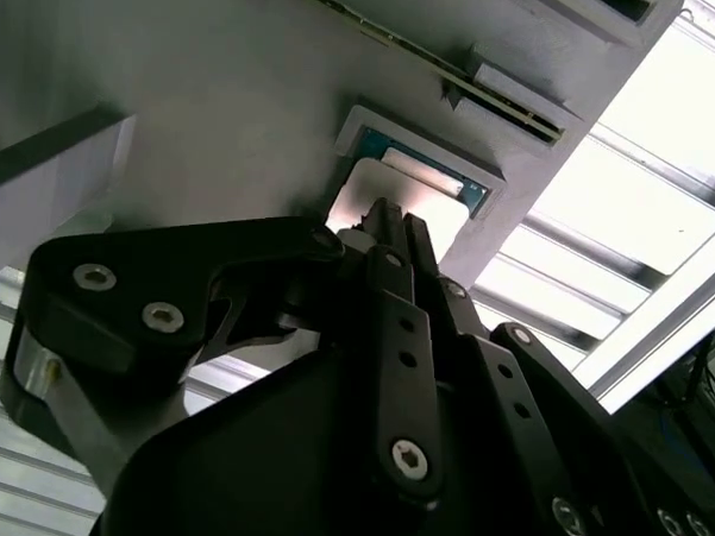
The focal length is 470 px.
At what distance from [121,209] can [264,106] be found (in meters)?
0.074

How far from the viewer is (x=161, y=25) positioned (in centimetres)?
14.9

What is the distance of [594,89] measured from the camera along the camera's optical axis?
0.492 ft

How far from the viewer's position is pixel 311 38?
148 millimetres

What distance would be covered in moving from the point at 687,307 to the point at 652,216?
0.050 meters

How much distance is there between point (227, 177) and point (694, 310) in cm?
20.0

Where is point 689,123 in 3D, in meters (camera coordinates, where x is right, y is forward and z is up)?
(0.114, 0.159, 0.050)

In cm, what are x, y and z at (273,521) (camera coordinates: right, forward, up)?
(-1.0, 5.5, -3.0)

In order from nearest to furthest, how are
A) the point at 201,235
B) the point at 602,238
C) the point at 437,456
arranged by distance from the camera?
the point at 437,456 < the point at 201,235 < the point at 602,238

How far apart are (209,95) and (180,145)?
22mm

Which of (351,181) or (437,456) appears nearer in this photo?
(437,456)

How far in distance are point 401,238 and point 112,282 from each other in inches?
3.41

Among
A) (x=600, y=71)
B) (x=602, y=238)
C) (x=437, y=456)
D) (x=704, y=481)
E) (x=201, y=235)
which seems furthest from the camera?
(x=704, y=481)

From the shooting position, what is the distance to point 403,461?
63mm

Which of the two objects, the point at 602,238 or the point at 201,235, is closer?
the point at 201,235

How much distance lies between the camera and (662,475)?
87 mm

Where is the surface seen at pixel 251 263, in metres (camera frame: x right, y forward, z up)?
(-0.021, 0.096, 0.001)

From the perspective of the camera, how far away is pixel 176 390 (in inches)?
2.95

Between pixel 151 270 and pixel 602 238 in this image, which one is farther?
pixel 602 238

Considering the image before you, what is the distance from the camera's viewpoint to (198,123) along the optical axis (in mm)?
165

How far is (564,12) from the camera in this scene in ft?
0.427

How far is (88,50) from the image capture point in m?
0.154

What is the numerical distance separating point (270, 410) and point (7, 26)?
0.543 feet
